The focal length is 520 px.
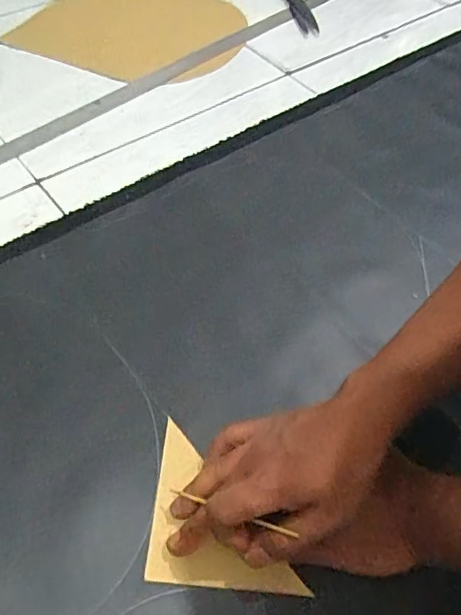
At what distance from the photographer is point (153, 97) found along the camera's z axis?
2.359 ft

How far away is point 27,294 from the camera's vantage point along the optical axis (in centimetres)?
51.3

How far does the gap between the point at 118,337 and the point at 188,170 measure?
0.23 meters

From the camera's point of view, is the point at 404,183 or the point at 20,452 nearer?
the point at 20,452

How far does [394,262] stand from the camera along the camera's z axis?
1.829 feet

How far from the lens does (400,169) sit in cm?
64.2

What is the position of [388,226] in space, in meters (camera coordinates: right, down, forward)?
(0.181, -0.094, 0.586)

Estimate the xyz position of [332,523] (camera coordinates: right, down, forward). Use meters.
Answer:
(0.067, 0.141, 0.346)

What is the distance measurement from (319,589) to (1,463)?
261 mm

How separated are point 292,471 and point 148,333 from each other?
0.697 feet

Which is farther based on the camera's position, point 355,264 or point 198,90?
point 198,90

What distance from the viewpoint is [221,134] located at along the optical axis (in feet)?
2.17

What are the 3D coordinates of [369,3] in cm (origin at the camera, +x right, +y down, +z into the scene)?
(25.2, -55.2, 90.4)

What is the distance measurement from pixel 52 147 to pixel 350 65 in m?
0.46

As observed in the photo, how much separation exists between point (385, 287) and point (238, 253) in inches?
6.32

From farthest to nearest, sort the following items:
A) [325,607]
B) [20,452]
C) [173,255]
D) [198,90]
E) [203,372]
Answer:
[198,90] > [173,255] > [203,372] > [20,452] > [325,607]

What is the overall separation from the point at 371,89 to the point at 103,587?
0.69 metres

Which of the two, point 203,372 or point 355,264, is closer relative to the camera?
point 203,372

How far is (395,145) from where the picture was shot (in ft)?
2.17

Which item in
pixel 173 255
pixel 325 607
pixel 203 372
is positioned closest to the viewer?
pixel 325 607

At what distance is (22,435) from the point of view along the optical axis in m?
0.44

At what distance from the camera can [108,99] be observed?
2.303ft

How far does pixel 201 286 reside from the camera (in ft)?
1.77
